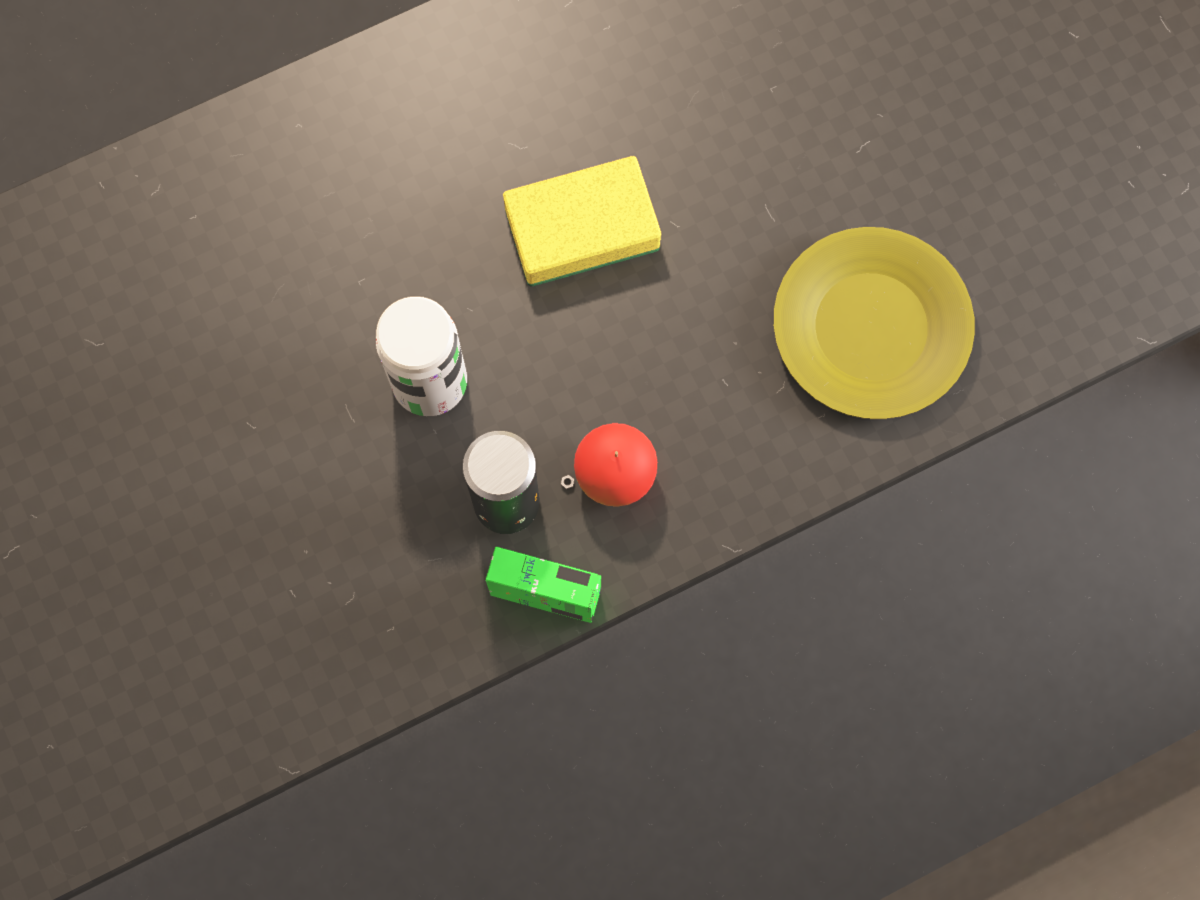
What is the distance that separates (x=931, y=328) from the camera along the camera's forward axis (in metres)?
1.45

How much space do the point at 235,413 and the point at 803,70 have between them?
563 millimetres

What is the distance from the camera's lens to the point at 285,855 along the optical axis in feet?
7.42

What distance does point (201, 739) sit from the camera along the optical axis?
1.37m

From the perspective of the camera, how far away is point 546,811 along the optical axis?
227.7 centimetres

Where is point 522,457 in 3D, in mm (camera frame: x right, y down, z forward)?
(-57, 5, 1285)

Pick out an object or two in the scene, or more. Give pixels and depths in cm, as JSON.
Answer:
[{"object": "jar", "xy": [421, 356], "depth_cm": 130.4}, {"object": "sponge", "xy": [582, 221], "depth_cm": 143.5}]

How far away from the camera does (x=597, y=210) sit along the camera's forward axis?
4.715 ft

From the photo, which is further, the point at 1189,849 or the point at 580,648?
the point at 580,648

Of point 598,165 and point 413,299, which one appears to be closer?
point 413,299

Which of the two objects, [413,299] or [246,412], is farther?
[246,412]

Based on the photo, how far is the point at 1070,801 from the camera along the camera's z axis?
2.24 meters

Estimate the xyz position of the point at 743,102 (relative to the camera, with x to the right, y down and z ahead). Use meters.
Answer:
(0.123, -0.297, 1.500)

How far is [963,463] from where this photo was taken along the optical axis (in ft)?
7.85

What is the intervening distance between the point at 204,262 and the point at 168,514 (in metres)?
0.21

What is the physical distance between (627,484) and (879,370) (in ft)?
0.79

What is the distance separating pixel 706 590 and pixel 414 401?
103.2 centimetres

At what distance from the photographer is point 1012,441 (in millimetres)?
2401
